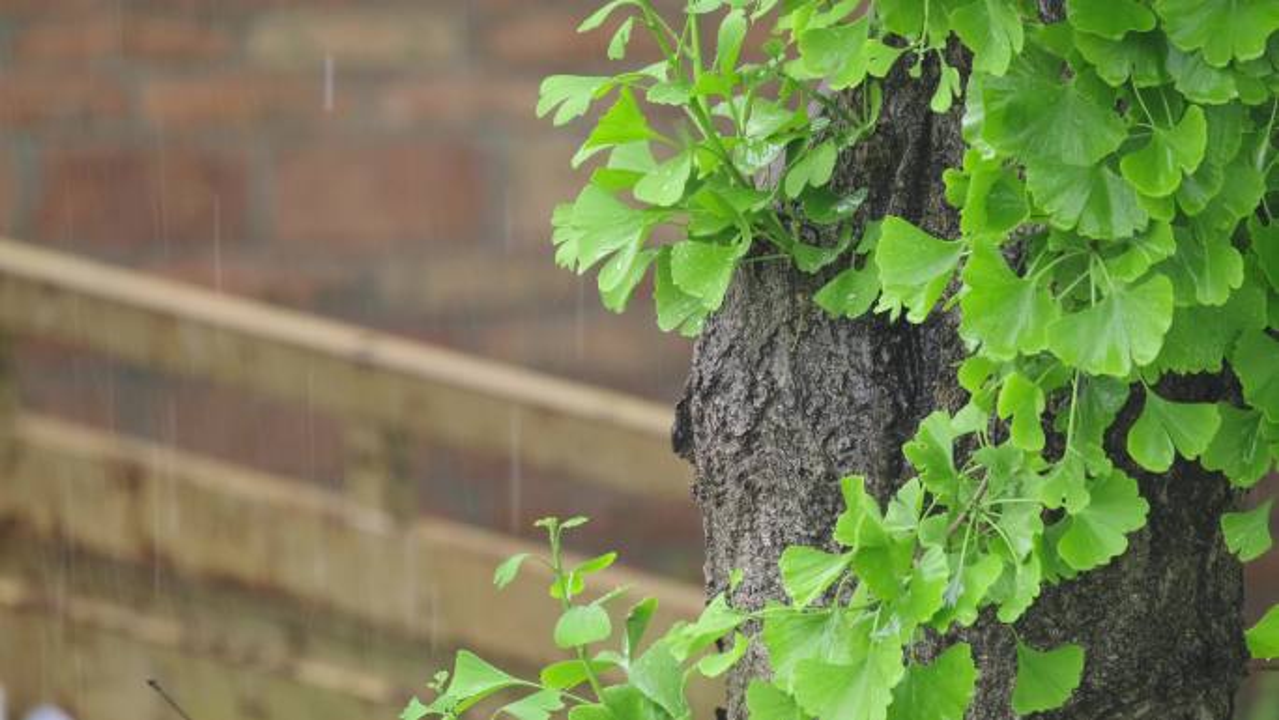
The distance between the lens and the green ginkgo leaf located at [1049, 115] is 128 cm.
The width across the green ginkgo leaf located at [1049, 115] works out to 6 cm.
